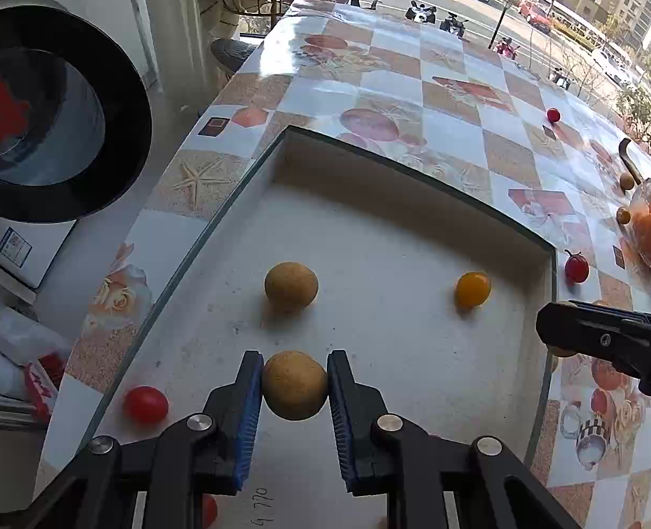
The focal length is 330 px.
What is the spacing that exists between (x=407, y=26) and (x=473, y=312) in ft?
1.422

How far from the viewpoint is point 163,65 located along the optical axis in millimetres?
844

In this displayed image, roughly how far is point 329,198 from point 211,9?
798 mm

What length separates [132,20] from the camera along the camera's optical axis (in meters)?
0.777

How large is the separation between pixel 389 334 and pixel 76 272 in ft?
2.912

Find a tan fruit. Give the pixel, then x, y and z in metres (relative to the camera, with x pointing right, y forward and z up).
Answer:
(295, 385), at (-0.010, 0.104, -0.040)

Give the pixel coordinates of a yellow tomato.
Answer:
(472, 289)

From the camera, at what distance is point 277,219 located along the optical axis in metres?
0.210

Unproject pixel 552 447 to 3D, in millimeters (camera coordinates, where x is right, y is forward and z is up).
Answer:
(163, 161, -123)

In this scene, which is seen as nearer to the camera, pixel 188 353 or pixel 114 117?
pixel 188 353

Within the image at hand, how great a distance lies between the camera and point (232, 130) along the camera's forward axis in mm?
247

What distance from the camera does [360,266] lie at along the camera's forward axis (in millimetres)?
199

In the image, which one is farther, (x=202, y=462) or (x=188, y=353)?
(x=188, y=353)

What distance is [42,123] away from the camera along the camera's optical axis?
0.526m

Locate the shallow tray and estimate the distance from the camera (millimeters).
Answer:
[398, 242], 211 millimeters

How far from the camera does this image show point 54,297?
0.670m

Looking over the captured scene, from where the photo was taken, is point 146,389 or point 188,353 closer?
point 146,389

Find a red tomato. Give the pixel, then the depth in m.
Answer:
(145, 405), 0.132 m

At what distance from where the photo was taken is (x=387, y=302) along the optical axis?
0.190 m

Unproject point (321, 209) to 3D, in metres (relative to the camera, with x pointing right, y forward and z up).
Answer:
(-0.003, 0.217, 0.037)

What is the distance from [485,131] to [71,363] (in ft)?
1.328
